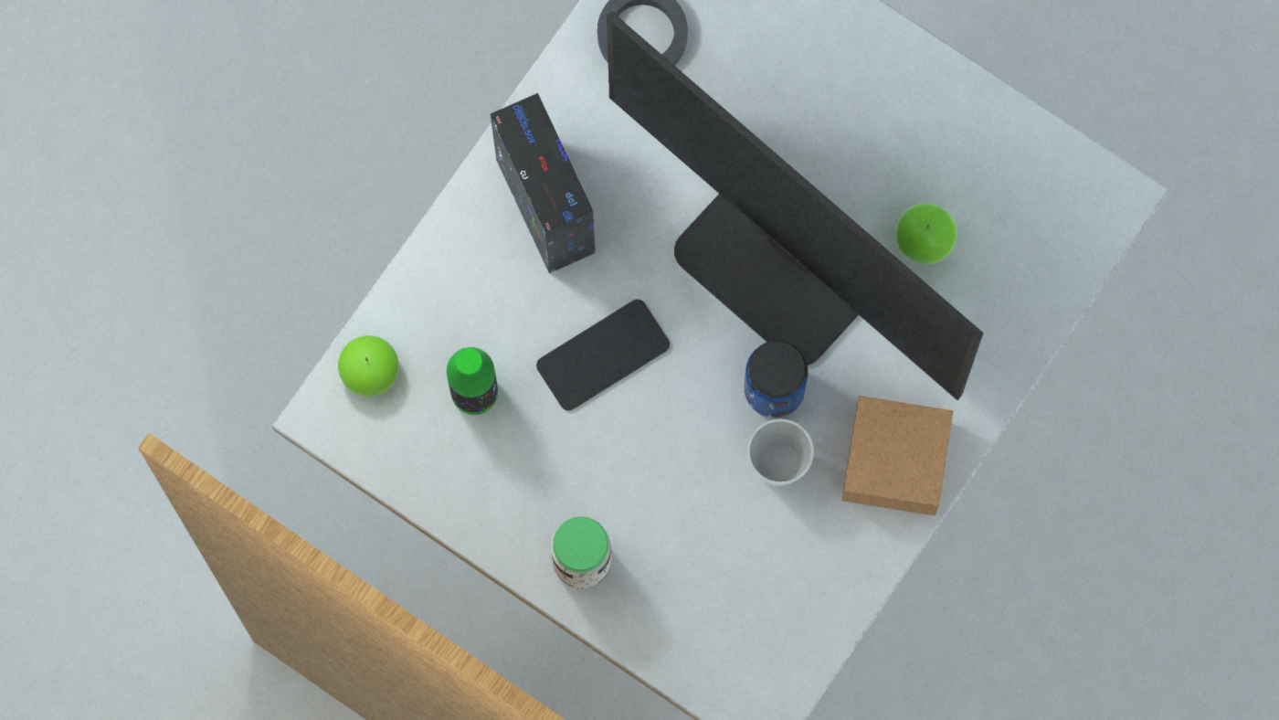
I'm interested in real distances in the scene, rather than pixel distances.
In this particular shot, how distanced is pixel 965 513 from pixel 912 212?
0.966 metres

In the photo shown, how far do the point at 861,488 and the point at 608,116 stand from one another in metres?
0.552

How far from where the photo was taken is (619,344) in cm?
514.3

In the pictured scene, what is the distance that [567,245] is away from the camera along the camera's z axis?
507.6 centimetres

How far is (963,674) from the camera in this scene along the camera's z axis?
595.6 centimetres

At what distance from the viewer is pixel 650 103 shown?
499.1cm

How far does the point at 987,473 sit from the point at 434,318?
1138mm

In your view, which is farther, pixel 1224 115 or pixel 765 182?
pixel 1224 115

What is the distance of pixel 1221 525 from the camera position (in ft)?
19.682

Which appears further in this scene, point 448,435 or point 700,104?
point 448,435

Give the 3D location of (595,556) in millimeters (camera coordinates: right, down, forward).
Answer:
(-51, 225, 4985)

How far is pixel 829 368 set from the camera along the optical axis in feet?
16.877

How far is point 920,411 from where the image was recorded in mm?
5066

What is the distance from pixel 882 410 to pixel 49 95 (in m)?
1.597

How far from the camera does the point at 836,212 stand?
4.755 m

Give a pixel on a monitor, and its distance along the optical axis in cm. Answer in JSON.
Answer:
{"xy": [781, 231], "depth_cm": 502.0}

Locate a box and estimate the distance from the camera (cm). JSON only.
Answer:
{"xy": [544, 183], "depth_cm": 497.8}

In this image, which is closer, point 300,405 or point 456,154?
point 300,405

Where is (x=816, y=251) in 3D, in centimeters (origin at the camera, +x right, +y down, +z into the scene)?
(20.1, -12.3, 497.1)
